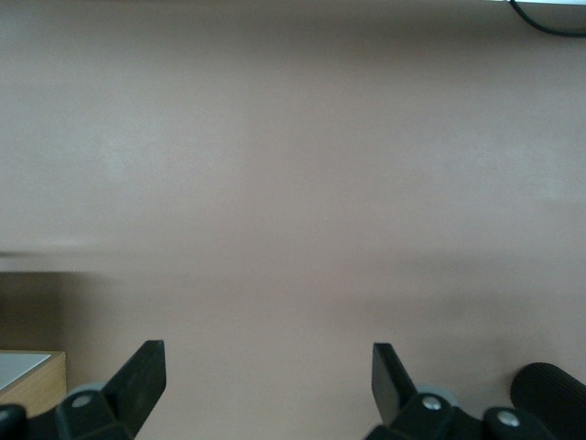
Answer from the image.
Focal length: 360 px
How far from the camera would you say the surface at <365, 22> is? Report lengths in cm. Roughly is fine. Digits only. 51
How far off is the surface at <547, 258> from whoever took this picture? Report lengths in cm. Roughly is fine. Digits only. 55
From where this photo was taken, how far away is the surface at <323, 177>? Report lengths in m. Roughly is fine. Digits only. 0.53
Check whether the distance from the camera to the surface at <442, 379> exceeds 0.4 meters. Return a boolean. true
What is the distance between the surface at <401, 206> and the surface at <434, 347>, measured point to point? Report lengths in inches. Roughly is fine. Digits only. 9
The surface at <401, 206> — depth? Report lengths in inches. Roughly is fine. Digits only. 21
